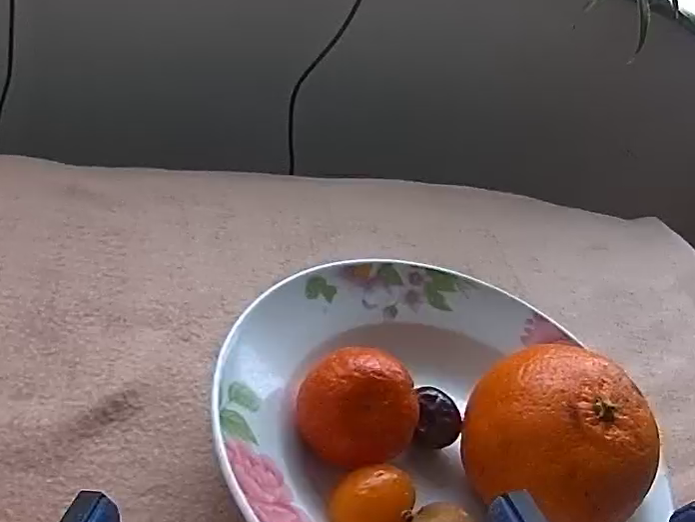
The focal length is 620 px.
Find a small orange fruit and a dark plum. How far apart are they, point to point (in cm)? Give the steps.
Small orange fruit: at (371, 501), depth ~ 18.3 cm
Dark plum: at (438, 416), depth ~ 21.7 cm
Gap in the image plane ~ 3.5 cm
Depth gap = 21.7 - 18.3 = 3.4 cm
Distance = sqrt(gap in the image plane**2 + depth gap**2) = sqrt(3.5**2 + 3.4**2) = 4.9 cm
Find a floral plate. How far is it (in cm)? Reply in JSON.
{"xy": [262, 364], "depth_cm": 21.3}
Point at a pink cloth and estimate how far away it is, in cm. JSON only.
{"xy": [117, 314], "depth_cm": 24.5}
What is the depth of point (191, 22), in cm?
39.8
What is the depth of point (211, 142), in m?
0.471
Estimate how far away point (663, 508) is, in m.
0.197
